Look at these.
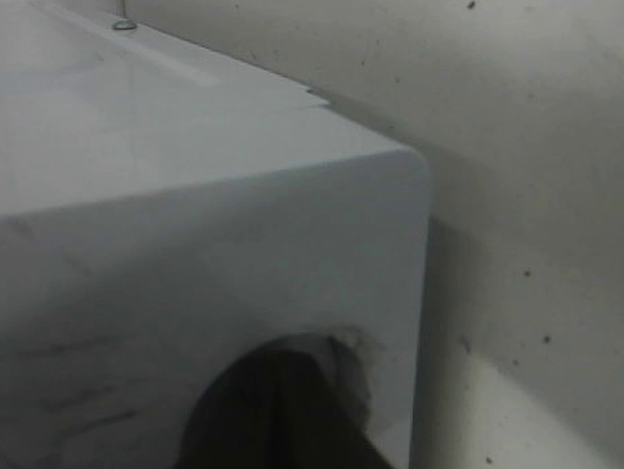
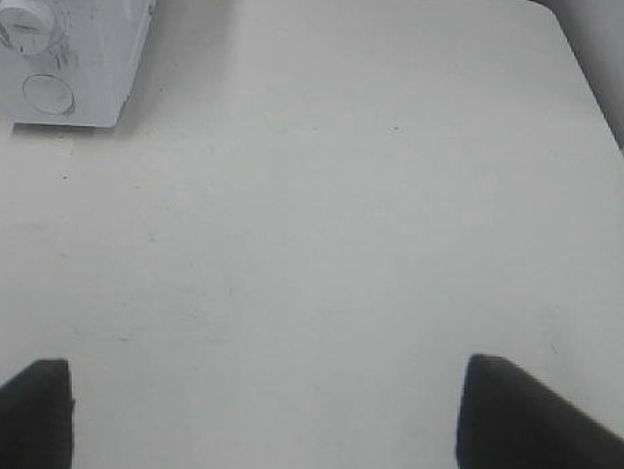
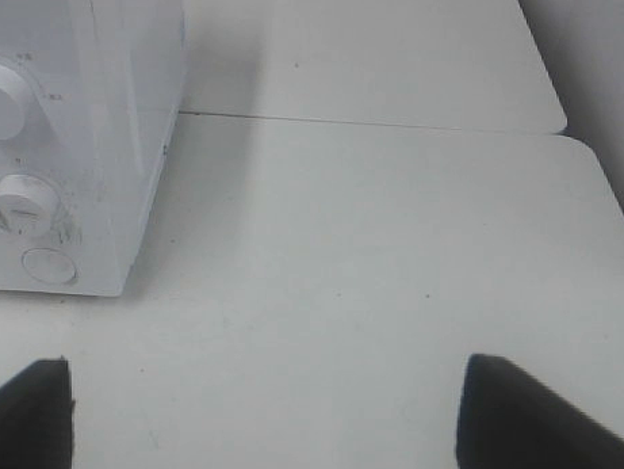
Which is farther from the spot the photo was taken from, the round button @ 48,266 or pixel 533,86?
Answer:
Pixel 533,86.
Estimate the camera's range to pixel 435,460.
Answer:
420 mm.
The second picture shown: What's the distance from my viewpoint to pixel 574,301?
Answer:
453 mm.
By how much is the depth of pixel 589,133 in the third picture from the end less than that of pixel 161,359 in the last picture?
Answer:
349 mm.
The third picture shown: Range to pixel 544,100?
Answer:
705 mm.
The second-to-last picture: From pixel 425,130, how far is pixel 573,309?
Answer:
187 mm.
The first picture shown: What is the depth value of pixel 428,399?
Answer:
156 mm.
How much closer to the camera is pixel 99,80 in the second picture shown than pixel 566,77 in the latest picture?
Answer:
289 mm.
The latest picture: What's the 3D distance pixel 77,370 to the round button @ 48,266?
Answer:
73 mm.
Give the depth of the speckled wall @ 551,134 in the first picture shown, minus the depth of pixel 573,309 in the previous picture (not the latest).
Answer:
-337 mm.
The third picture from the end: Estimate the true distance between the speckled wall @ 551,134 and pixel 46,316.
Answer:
81 mm.
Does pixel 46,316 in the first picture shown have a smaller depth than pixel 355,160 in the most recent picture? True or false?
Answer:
True.
